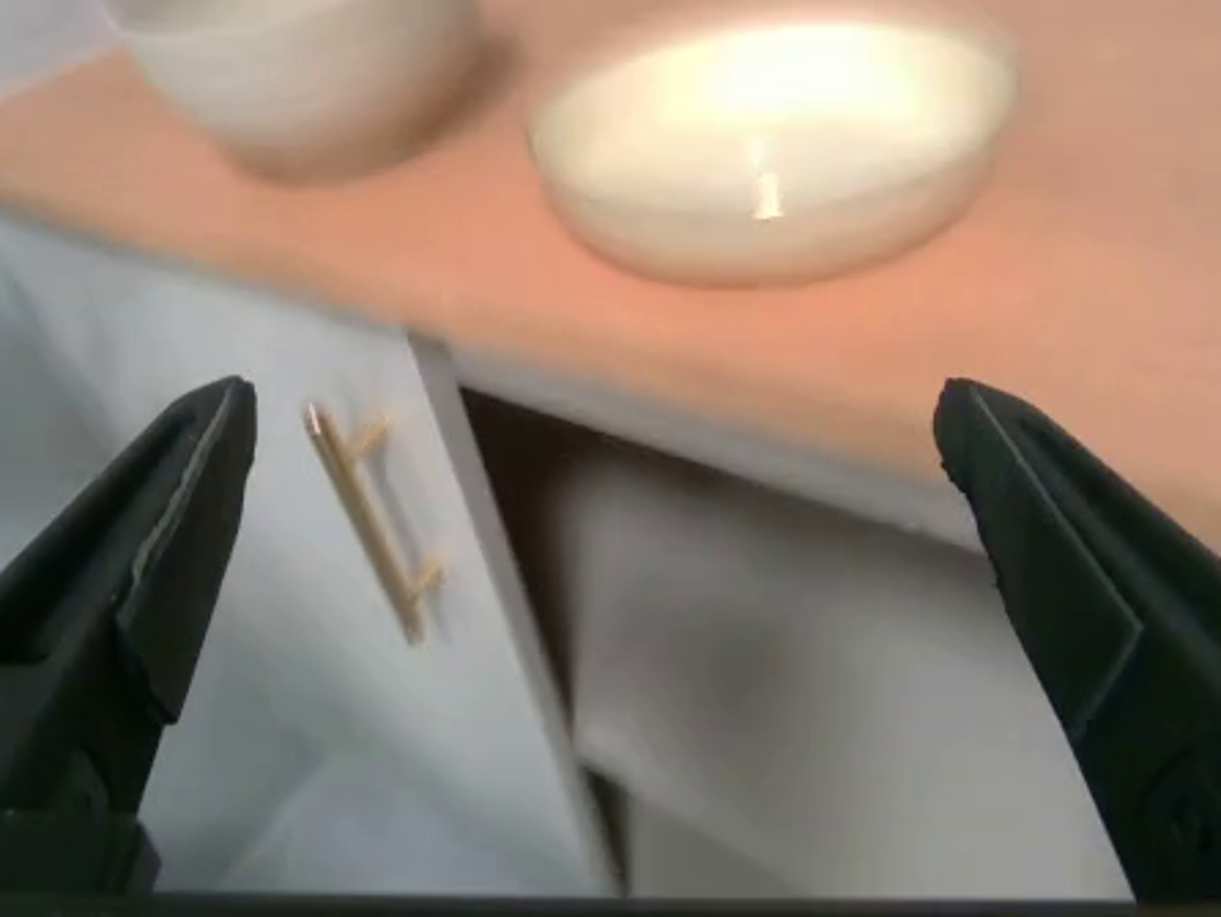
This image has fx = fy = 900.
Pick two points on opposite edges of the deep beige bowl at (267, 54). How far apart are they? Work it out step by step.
True span ≈ 12.6 cm
Edges: (132, 54), (474, 54)
Span in the image = 474 - 132 = 342 px
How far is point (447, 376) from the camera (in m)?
0.364
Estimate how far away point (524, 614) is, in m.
0.483
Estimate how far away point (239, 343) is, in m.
0.408
